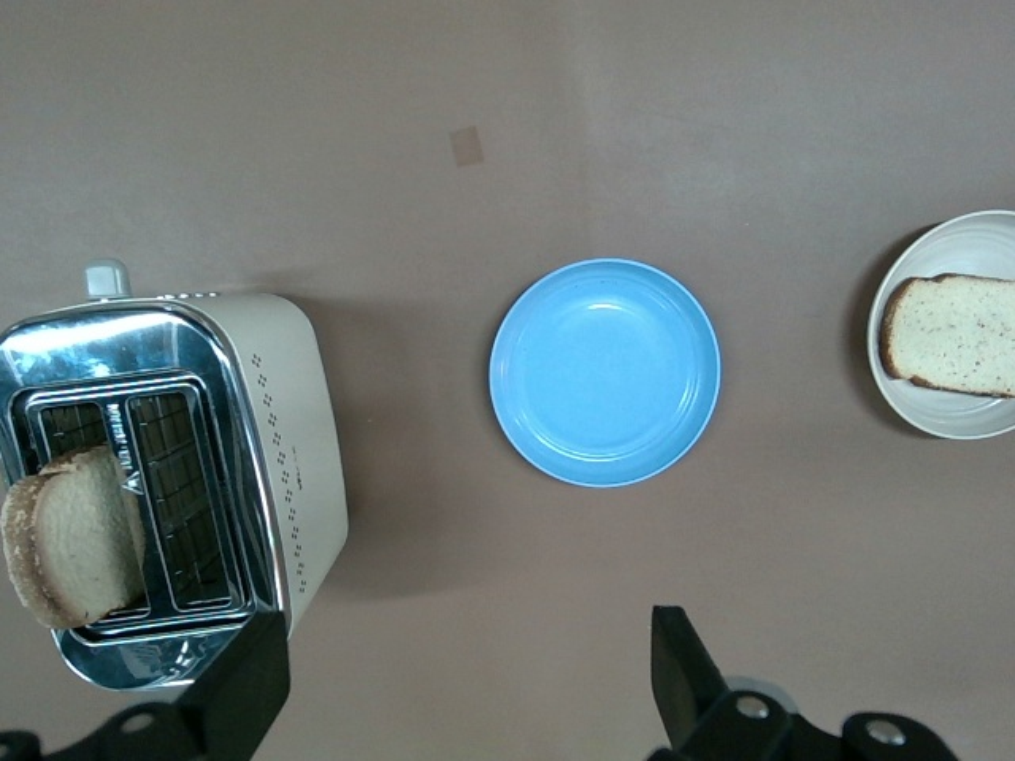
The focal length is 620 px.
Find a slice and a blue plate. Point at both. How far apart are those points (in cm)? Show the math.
Slice: pixel (68, 519), depth ≈ 34.9 cm
Blue plate: pixel (605, 363), depth ≈ 54.2 cm
Offset across the image ≈ 34.9 cm
Depth offset = 54.2 - 34.9 = 19.3 cm
Total distance = sqrt(offset across the image^2 + depth offset^2) = sqrt(34.9^2 + 19.3^2) = 39.9 cm
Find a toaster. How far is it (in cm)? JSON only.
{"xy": [202, 387], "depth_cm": 36.2}
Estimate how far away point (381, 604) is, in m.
0.585
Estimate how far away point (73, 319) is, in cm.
35.4
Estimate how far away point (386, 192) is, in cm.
51.9
